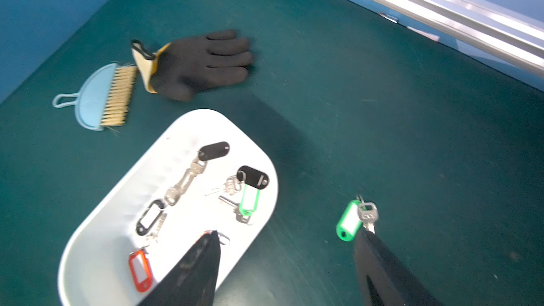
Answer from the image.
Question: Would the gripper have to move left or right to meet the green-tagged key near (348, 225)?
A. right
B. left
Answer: A.

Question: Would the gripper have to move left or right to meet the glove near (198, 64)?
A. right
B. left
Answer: B.

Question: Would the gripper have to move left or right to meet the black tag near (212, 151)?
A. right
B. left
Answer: B.

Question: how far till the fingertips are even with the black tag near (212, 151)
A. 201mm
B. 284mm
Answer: A.

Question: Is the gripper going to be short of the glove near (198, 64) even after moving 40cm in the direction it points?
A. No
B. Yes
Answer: A.

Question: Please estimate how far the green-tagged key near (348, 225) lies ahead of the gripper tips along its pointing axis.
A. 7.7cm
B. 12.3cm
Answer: B.

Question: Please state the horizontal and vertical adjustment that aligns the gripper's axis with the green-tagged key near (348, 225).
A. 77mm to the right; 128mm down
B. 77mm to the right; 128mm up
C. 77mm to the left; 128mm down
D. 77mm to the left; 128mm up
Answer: A.

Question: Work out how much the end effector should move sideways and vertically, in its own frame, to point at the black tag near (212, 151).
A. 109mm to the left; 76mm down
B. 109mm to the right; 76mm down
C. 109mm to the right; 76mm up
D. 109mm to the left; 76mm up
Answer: A.

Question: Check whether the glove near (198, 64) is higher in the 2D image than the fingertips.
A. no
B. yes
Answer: B.

